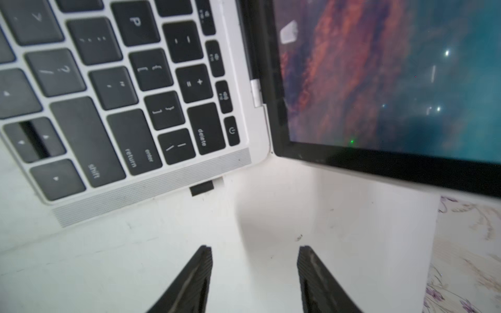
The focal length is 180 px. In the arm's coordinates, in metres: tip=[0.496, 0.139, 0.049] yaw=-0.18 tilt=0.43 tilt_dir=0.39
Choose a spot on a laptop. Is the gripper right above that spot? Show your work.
Laptop: pixel (154, 95)
Where the gripper would land: (233, 214)
Error right in the image ≈ -0.044 m
Error up in the image ≈ 0.078 m
Image right, in the arm's axes = (cos(yaw), sin(yaw)) = (cos(-0.18), sin(-0.18)) = (0.984, -0.179)
Image up, in the arm's axes = (-sin(yaw), cos(yaw)) = (0.179, 0.984)
Move = error right × image right + error up × image up = -0.044 × (0.984, -0.179) + 0.078 × (0.179, 0.984) = (-0.029, 0.085) m
Goal = tip + move = (0.496, 0.139) + (-0.029, 0.085) = (0.467, 0.224) m
Length of the move = √((-0.029)² + 0.085²) = 0.090 m
Lined up (within 0.02 m)? 0.090 ≥ 0.02, so no
